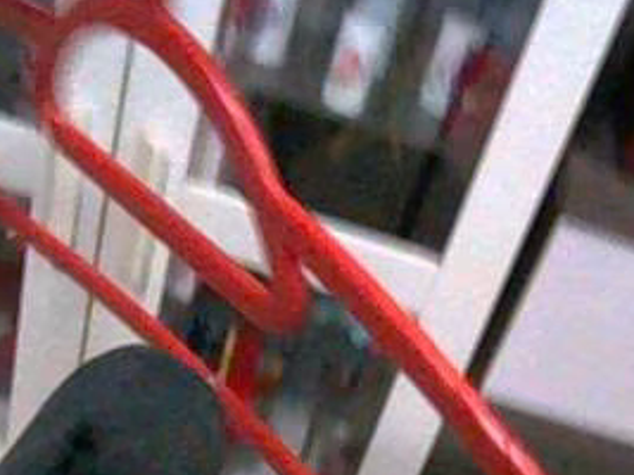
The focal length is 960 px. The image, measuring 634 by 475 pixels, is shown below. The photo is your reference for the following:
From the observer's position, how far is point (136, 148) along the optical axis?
2.687ft

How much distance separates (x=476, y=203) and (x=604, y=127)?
0.15m

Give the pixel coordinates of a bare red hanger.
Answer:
[388,333]

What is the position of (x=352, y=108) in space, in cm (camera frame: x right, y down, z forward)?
(3.1, -10.7, 82.9)

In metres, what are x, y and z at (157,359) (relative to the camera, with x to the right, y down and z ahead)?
(-0.016, 0.013, 0.101)

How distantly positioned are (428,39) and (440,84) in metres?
0.04

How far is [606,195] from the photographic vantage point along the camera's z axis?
804 mm

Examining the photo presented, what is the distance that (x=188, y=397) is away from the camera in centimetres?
9.6

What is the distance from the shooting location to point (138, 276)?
34.33 inches

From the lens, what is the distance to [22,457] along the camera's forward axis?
77mm

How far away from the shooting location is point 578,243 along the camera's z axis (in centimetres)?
81.9

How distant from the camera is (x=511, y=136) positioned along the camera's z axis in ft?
2.58

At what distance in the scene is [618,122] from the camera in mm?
858

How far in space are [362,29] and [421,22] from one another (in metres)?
0.05

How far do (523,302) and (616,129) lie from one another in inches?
7.02
